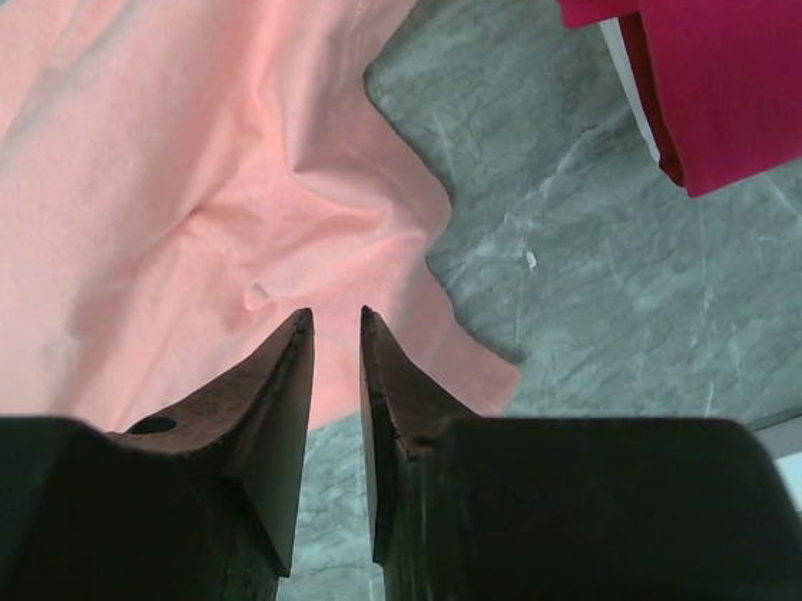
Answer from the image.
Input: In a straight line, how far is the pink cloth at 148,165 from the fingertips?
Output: It's 108 millimetres.
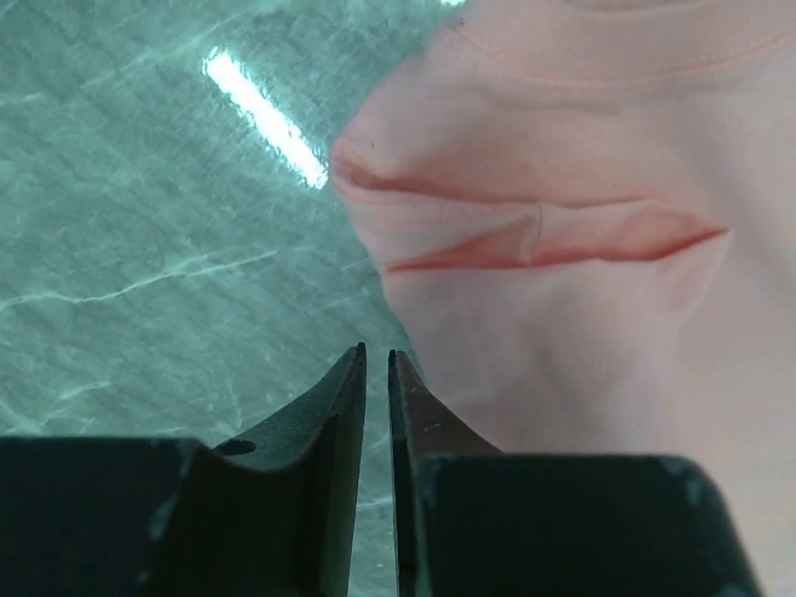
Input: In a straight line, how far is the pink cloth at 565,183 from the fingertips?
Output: It's 82 millimetres.
